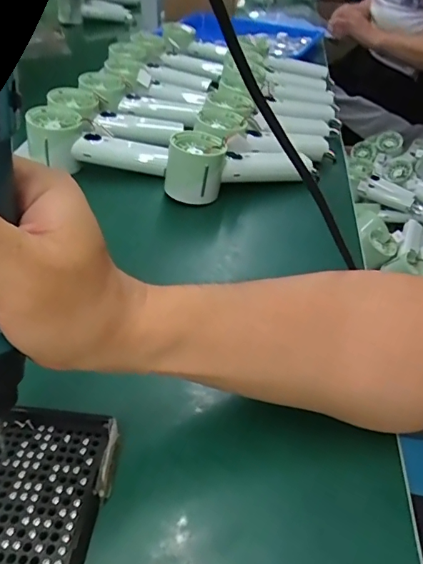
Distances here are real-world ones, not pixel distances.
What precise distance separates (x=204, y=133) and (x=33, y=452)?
0.38m

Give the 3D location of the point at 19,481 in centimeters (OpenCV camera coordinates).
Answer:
(-10.9, 11.4, 25.6)

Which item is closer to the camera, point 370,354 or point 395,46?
point 370,354

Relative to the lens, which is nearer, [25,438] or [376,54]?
[25,438]

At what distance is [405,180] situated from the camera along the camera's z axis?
3.590 ft

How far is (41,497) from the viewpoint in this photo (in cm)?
24.9

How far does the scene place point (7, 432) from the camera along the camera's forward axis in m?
0.28

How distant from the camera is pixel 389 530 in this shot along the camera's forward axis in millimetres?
268

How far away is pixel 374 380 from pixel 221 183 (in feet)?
1.04

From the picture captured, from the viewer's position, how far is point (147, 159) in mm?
544

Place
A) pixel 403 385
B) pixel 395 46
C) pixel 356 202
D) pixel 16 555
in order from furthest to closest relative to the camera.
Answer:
pixel 395 46 → pixel 356 202 → pixel 403 385 → pixel 16 555

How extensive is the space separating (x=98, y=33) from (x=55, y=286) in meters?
1.30

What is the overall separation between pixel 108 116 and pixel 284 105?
0.858 ft

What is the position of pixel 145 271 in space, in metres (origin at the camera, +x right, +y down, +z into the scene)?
(-0.069, -0.011, 0.468)

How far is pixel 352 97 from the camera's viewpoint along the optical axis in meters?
1.32

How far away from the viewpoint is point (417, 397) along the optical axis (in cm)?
26.8

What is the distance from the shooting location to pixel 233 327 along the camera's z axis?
0.749 ft

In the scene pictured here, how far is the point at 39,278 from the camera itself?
16.5 centimetres

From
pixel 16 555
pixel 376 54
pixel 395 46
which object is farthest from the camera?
pixel 376 54

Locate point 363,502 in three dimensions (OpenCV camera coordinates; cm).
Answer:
(9.4, 13.6, 27.7)

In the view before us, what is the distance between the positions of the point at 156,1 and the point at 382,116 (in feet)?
2.37

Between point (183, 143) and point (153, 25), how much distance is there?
81.6 cm

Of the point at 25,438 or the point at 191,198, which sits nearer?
the point at 25,438
